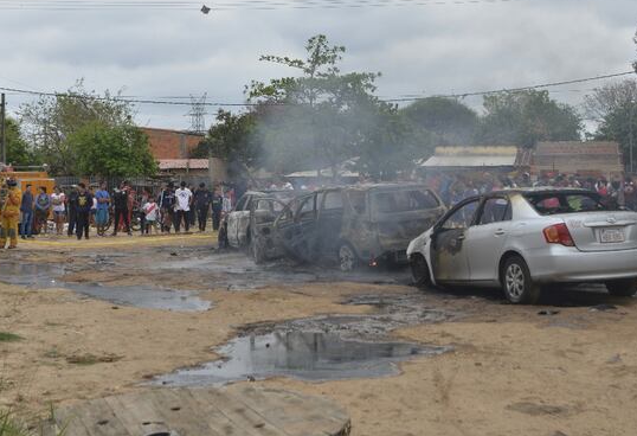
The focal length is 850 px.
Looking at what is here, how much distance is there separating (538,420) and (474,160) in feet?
154

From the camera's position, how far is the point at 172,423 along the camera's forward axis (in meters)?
4.63

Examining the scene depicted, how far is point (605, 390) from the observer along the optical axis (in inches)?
233

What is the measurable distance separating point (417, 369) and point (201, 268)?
962 centimetres

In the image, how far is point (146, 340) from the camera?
324 inches

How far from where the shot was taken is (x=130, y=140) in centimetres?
4260

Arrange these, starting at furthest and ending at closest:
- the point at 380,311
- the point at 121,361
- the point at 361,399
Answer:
1. the point at 380,311
2. the point at 121,361
3. the point at 361,399

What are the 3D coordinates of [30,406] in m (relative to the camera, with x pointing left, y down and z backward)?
(1.92, 1.26, -5.68)

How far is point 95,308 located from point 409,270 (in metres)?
5.59

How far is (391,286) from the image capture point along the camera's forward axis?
40.2 feet

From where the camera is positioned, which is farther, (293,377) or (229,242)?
(229,242)

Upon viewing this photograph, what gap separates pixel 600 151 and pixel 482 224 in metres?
41.9

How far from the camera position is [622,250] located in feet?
31.3

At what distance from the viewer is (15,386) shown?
624cm

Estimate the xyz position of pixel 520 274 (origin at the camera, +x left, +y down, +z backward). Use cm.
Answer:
(-235, 65, -986)

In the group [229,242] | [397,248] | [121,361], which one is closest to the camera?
[121,361]

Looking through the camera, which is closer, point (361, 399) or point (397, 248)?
point (361, 399)

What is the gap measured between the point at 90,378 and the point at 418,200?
7951mm

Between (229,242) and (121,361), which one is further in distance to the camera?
(229,242)

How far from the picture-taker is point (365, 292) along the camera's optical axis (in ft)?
38.2

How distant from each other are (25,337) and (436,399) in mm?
4432

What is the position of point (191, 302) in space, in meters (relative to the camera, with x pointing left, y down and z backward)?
(1.67, 1.11, -11.17)

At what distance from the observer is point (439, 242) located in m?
11.3
